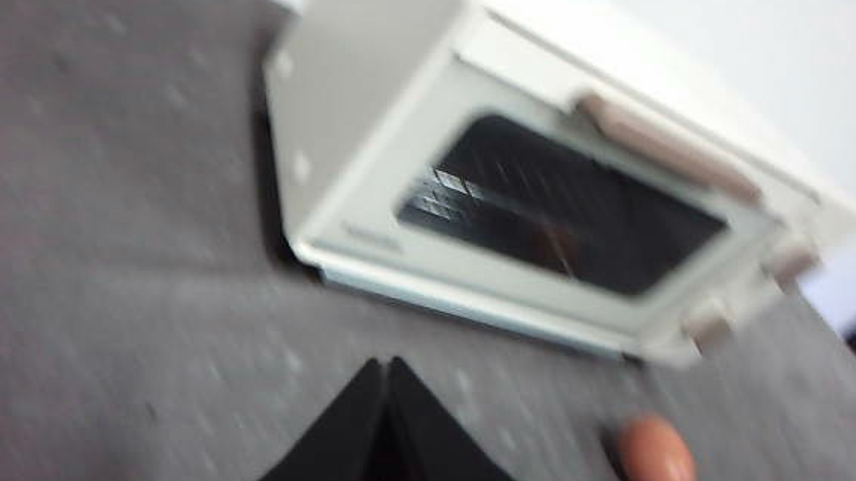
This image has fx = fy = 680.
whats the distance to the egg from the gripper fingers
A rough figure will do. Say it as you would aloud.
thirty-nine centimetres
